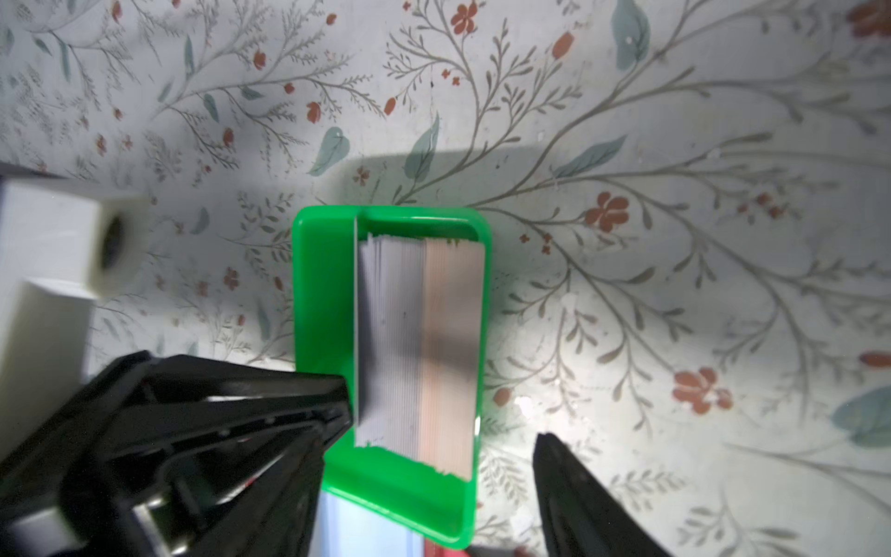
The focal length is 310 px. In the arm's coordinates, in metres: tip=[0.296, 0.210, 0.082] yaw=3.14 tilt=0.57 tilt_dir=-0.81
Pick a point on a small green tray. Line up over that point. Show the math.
Small green tray: at (425, 500)
Where the gripper would land: (454, 411)
Error right in the picture ≈ -0.021 m
Error up in the picture ≈ -0.051 m
Picture right, in the arm's axes = (cos(yaw), sin(yaw)) = (cos(3.14), sin(3.14)) = (-1.000, 0.002)
Picture up, in the arm's axes = (-sin(yaw), cos(yaw)) = (-0.002, -1.000)
Move = error right × picture right + error up × picture up = -0.021 × (-1.000, 0.002) + (-0.051) × (-0.002, -1.000) = (0.021, 0.051) m
Goal = tip + move = (0.296, 0.210) + (0.021, 0.051) = (0.317, 0.261) m
Length of the move = √(0.021² + 0.051²) = 0.055 m
Lined up already (within 0.02 m)? 0.055 ≥ 0.02, so no
